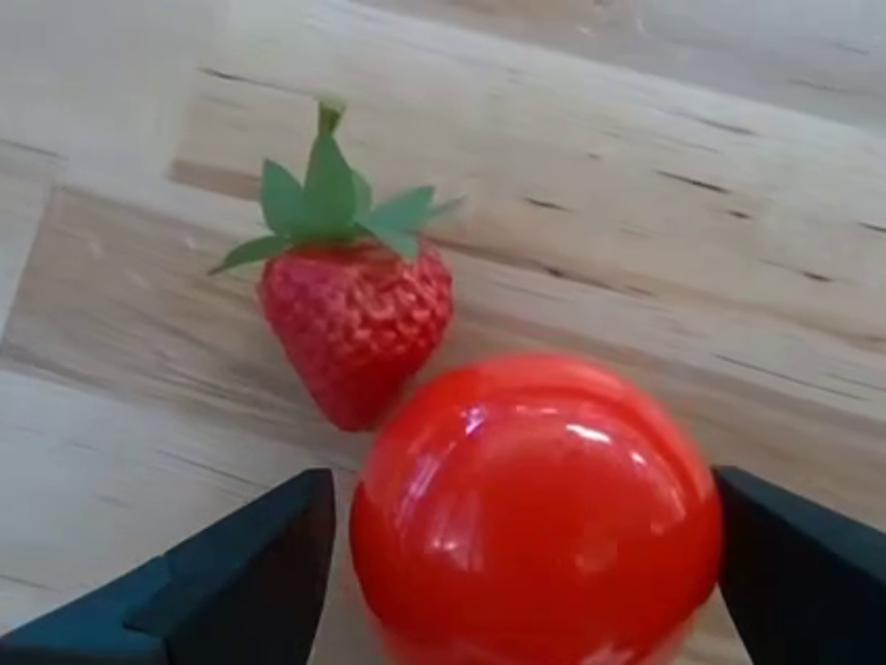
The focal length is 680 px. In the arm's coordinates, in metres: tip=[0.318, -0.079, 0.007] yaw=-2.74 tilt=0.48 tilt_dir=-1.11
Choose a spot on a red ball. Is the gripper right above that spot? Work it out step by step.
Red ball: at (532, 533)
Going straight down, the gripper lands at: (528, 495)
Error right in the image ≈ -0.001 m
Error up in the image ≈ -0.003 m
Image right, in the arm's axes = (cos(yaw), sin(yaw)) = (cos(-2.74), sin(-2.74)) = (-0.920, -0.391)
Image up, in the arm's axes = (-sin(yaw), cos(yaw)) = (0.391, -0.920)
Move = error right × image right + error up × image up = -0.001 × (-0.920, -0.391) + (-0.003) × (0.391, -0.920) = (0.000, 0.003) m
New position = tip + move = (0.318, -0.079) + (0.000, 0.003) = (0.318, -0.076) m
Length of the move = √(0.000² + 0.003²) = 0.003 m
Lined up (within 0.02 m)? 0.003 < 0.02, so yes
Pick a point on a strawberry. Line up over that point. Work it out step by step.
Strawberry: at (351, 305)
Going straight down, the gripper lands at: (528, 495)
Error right in the image ≈ -0.027 m
Error up in the image ≈ 0.029 m
Image right, in the arm's axes = (cos(yaw), sin(yaw)) = (cos(-2.74), sin(-2.74)) = (-0.920, -0.391)
Image up, in the arm's axes = (-sin(yaw), cos(yaw)) = (0.391, -0.920)
Move = error right × image right + error up × image up = -0.027 × (-0.920, -0.391) + 0.029 × (0.391, -0.920) = (0.036, -0.016) m
New position = tip + move = (0.318, -0.079) + (0.036, -0.016) = (0.354, -0.095) m
Length of the move = √(0.036² + (-0.016)²) = 0.039 m
Already lined up (within 0.02 m)? 0.039 ≥ 0.02, so no
